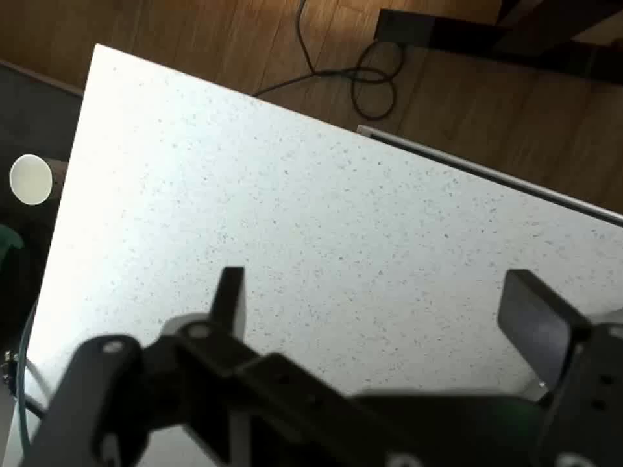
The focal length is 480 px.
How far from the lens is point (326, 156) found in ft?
1.48

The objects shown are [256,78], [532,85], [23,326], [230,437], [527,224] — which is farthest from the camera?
[256,78]

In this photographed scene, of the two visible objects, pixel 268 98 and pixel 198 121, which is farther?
pixel 268 98

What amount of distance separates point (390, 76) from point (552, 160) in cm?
46.1

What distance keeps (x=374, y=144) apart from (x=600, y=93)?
1.02 meters

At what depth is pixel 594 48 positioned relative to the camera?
44.02 inches

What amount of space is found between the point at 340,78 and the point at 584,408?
4.213 feet

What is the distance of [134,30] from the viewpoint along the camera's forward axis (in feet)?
4.43

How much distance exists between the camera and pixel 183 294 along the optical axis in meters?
0.50

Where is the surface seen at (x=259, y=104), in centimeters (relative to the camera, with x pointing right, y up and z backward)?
(-5.0, 12.3, -45.0)

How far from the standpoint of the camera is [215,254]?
0.49 meters

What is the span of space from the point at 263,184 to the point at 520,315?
13.38 inches

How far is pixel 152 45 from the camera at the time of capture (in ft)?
4.43

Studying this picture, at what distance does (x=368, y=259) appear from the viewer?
463mm

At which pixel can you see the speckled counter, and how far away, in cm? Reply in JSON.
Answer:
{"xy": [318, 227], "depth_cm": 46.4}

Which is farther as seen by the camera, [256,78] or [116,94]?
[256,78]

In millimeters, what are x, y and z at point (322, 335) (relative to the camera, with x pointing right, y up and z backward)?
(10, -104, -485)

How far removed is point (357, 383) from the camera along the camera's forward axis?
0.49 metres
